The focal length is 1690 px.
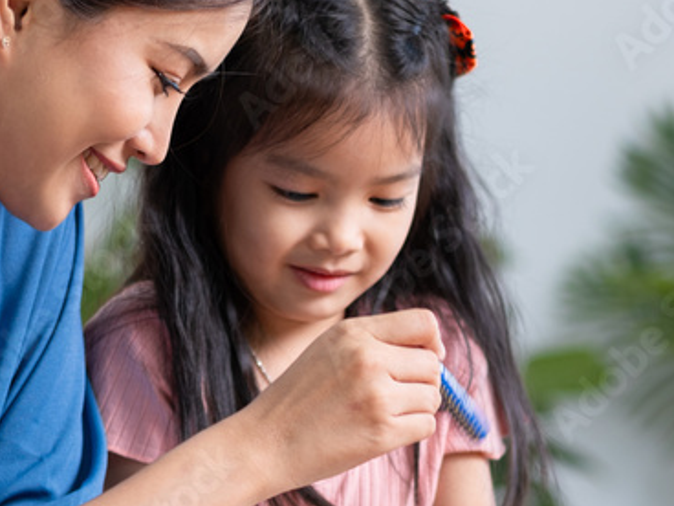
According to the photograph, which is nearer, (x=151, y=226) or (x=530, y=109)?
(x=151, y=226)

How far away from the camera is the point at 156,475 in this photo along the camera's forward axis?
1.13 meters

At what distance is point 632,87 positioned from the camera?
158 inches

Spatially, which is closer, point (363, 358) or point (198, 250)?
point (363, 358)

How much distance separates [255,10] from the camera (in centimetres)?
134

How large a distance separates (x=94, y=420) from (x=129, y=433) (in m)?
0.11

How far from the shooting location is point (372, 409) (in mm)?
1202

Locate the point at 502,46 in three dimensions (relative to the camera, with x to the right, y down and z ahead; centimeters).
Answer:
(38, -47, 392)

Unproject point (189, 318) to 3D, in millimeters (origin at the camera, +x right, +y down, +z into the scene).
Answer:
(-137, 61, 1562)

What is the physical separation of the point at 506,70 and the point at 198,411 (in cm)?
251

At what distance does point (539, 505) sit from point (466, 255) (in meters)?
1.90

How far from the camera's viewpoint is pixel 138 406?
5.02 ft

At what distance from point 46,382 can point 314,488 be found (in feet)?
1.08

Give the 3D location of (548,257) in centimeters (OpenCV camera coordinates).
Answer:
(49, 1, 394)

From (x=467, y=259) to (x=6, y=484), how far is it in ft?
2.03

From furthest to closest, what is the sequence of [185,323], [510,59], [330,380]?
[510,59]
[185,323]
[330,380]

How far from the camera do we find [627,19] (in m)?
4.02

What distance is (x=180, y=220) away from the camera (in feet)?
5.28

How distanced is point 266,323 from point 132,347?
0.16 metres

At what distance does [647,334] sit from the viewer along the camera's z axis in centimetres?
390

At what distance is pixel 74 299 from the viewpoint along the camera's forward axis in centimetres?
142

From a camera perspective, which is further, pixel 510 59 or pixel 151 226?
pixel 510 59

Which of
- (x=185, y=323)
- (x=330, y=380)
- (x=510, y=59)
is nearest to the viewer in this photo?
(x=330, y=380)
